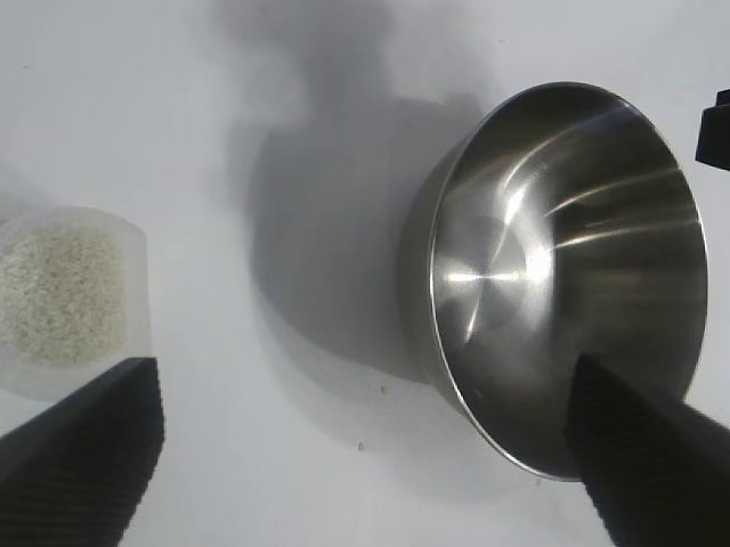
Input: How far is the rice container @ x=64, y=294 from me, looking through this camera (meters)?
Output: 0.277 meters from the camera.
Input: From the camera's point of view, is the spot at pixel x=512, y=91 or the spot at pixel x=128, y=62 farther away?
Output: The spot at pixel x=512, y=91, by depth.
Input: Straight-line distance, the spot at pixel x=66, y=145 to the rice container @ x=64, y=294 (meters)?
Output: Just about 0.076 meters.
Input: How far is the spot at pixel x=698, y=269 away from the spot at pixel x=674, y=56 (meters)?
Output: Straight line: 0.218 meters.
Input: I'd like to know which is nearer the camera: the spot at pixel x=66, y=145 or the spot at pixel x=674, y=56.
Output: the spot at pixel x=66, y=145
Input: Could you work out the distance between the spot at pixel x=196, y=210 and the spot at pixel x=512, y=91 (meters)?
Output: Somewhere around 0.229 meters.
